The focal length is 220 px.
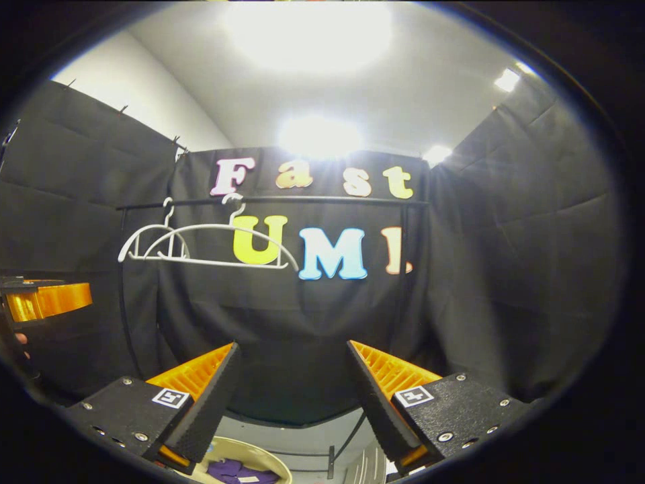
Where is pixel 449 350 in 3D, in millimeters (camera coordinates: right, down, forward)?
(580, 522, 711)

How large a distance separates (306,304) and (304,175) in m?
0.851

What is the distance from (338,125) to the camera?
2564 millimetres

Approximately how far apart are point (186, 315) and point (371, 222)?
1204mm

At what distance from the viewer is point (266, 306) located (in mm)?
1009

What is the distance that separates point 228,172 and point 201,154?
1.048 ft

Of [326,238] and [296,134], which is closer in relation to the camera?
[326,238]

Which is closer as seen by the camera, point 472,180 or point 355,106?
point 472,180

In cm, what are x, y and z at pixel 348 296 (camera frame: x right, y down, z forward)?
(13.7, 31.0, 106.2)

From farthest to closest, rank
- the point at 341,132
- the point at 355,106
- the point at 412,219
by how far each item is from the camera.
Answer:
1. the point at 341,132
2. the point at 355,106
3. the point at 412,219

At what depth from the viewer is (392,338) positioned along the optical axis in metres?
1.048

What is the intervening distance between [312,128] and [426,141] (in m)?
1.750

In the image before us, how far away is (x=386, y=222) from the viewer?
1.203 m

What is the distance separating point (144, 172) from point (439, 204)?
1.796 metres

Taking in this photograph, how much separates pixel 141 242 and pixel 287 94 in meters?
2.288

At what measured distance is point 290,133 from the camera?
9.010 ft

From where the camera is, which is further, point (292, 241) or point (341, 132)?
point (341, 132)

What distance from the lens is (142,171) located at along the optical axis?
889 mm

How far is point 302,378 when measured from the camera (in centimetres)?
94.1

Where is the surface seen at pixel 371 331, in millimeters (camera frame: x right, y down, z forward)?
(271, 528, 1037)

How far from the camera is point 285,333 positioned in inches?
38.47

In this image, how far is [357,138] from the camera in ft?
9.435

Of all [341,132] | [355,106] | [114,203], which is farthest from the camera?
[341,132]
